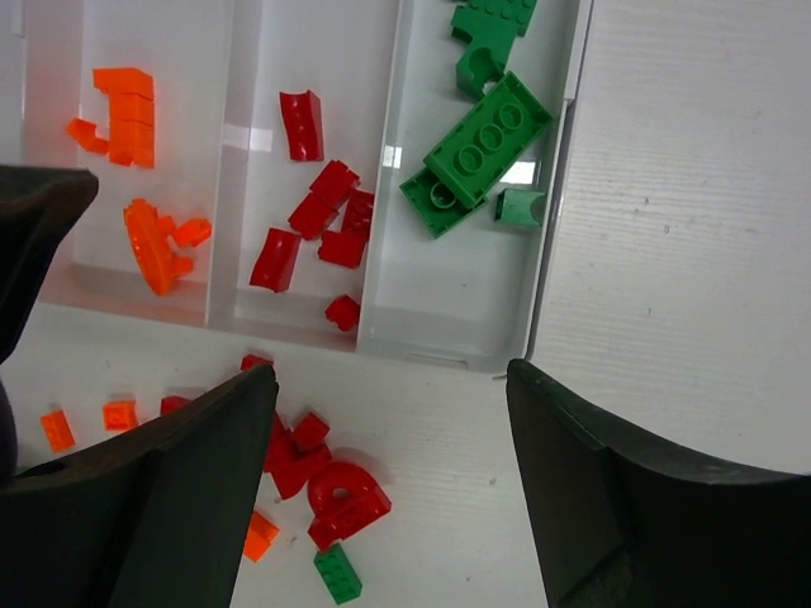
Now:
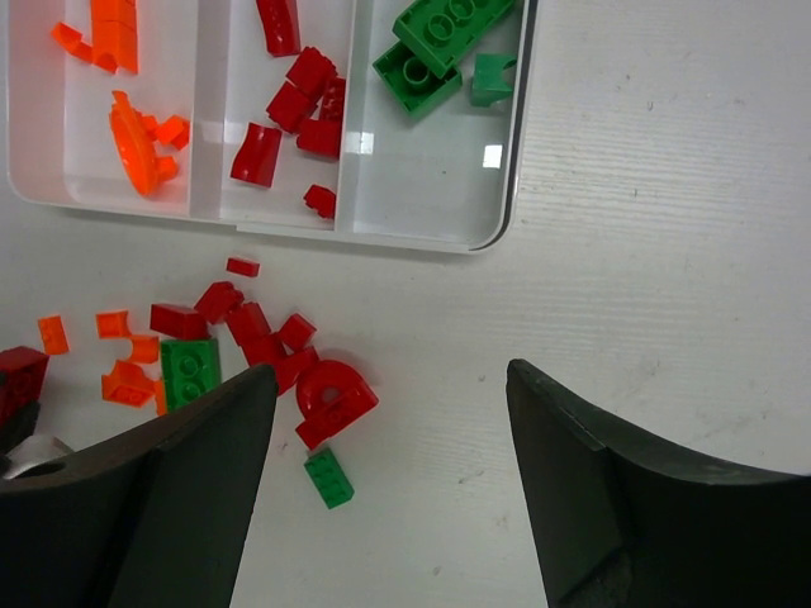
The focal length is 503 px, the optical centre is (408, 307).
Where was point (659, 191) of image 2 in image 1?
[672, 311]
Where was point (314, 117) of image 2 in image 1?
[337, 229]
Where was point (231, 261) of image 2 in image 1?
[245, 359]
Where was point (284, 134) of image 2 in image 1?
[303, 240]
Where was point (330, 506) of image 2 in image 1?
[338, 601]
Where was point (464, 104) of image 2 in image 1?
[487, 219]
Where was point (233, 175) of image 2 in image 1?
[253, 279]
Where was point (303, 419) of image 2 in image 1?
[314, 519]
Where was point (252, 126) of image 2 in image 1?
[272, 230]
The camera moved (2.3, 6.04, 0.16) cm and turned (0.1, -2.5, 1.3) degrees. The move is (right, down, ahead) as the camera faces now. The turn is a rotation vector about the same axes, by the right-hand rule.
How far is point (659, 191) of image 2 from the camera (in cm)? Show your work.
In image 1: (672, 311)
Lens distortion: small
Corrected for the turn = (672, 311) rotated by (-0.1, 2.5, -1.3) degrees = (701, 306)
Disparity in y = 306 - 191 = 115 px
Pixels from centre = 306 - 307 = -1 px
Depth = (focal length × move down - pixels from centre × move ahead) / disparity = (503 × 6.04 - (-1) × 0.16) / 115 = (3038.12 - (-0.16)) / 115 = 3038.28 / 115 = 26.4 cm
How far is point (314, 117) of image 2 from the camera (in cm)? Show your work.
In image 1: (337, 229)
Lens distortion: small
Corrected for the turn = (337, 229) rotated by (-0.1, 2.5, -1.3) degrees = (358, 232)
Disparity in y = 232 - 117 = 115 px
Pixels from centre = 232 - 307 = -75 px
Depth = (focal length × move down - pixels from centre × move ahead) / disparity = (503 × 6.04 - (-75) × 0.16) / 115 = (3038.12 - (-12)) / 115 = 3050.12 / 115 = 26.5 cm
